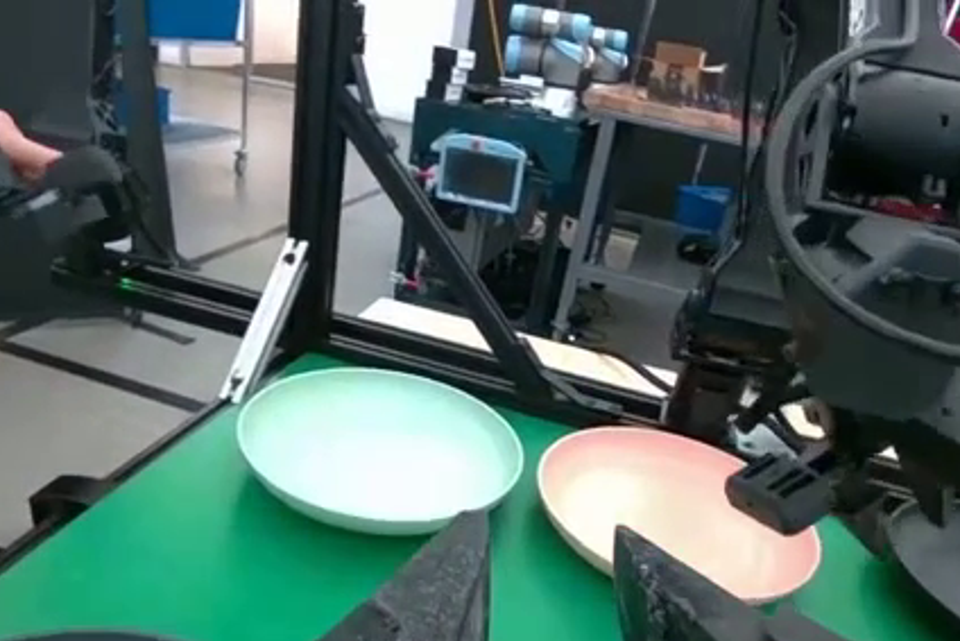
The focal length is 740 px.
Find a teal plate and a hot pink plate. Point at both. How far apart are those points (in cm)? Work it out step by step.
Teal plate: pixel (372, 445), depth ≈ 52.6 cm
Hot pink plate: pixel (630, 476), depth ≈ 53.9 cm
Offset across the image ≈ 18.9 cm
Depth offset = 53.9 - 52.6 = 1.3 cm
Total distance = √(offset across the image² + depth offset²) = √(18.9² + 1.3²) = 18.9 cm
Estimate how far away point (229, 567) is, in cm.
40.0
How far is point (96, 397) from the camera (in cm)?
202.4
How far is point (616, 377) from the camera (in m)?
0.70
